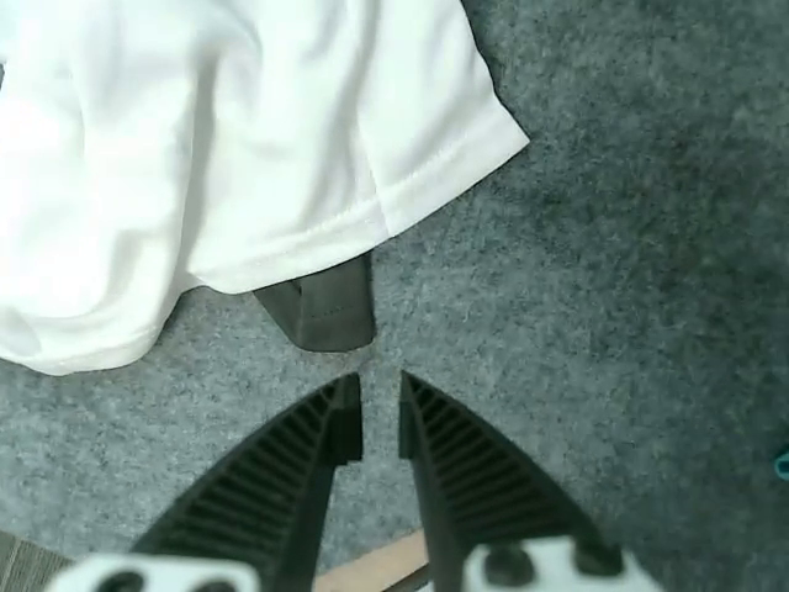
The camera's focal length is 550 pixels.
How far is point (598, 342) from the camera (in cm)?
23.3
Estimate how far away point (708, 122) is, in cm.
21.5
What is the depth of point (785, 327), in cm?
22.9
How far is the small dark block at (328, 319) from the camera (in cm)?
23.2
